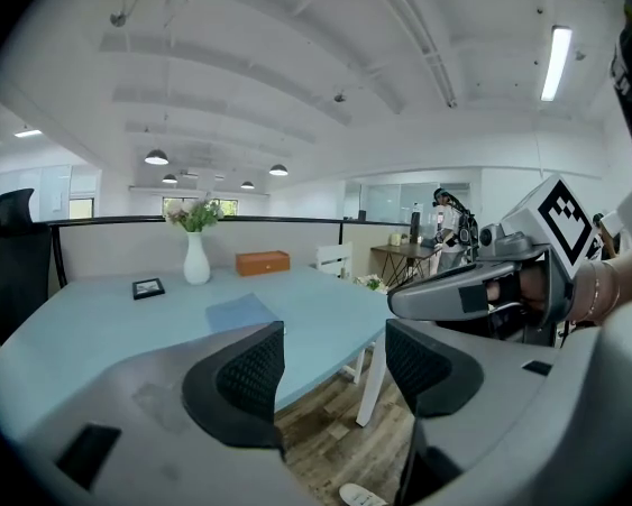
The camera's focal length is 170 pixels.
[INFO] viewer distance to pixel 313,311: 19.5 inches
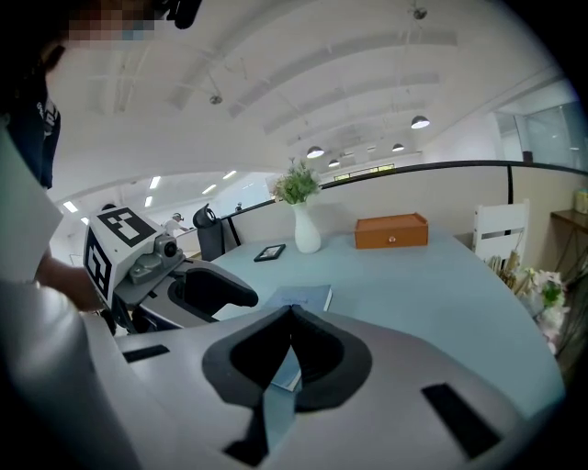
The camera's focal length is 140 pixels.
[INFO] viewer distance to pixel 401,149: 155.5 inches
